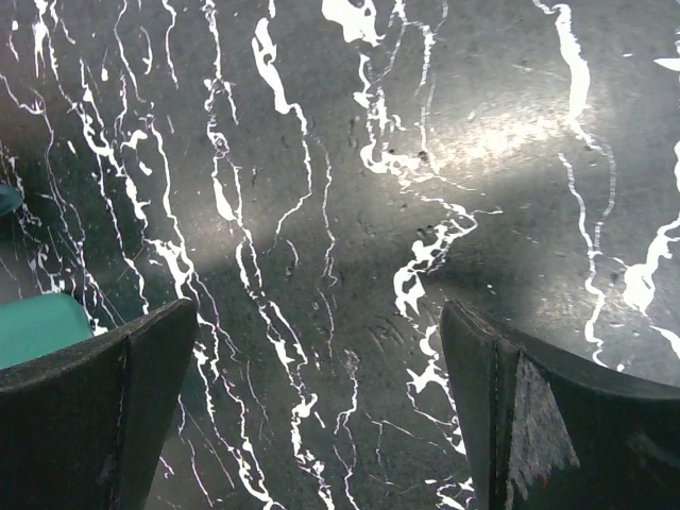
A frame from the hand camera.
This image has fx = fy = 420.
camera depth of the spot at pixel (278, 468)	280 mm
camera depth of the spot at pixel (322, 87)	224 mm
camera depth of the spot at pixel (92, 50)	275 mm
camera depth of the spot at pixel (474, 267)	212 mm
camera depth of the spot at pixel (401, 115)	212 mm
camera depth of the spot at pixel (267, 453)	282 mm
